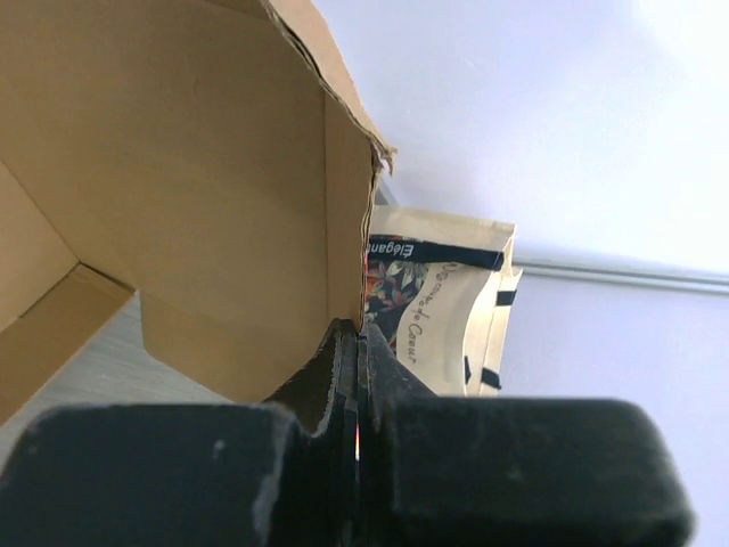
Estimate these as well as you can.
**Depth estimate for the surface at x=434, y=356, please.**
57.9 cm

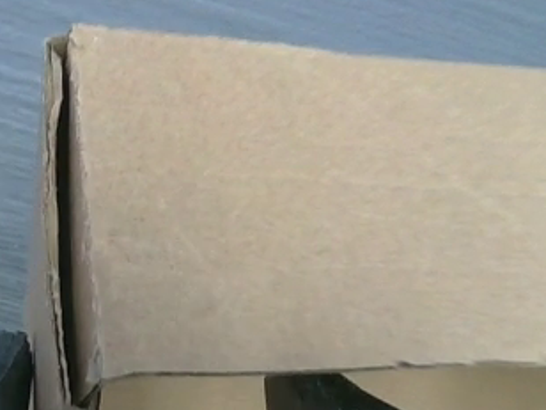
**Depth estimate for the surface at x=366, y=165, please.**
12.9 cm

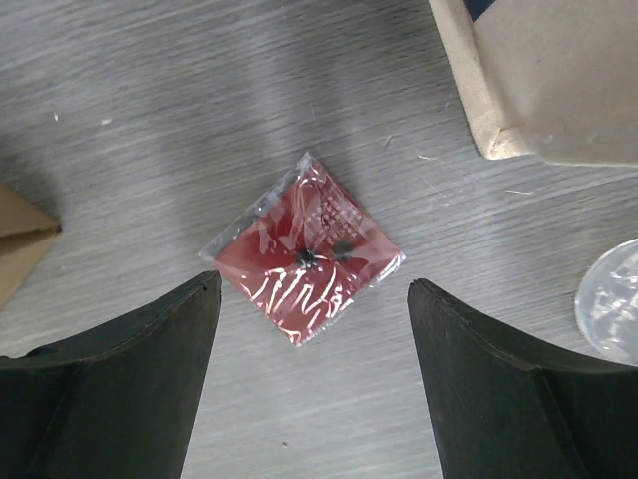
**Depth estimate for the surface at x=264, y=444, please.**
22.0 cm

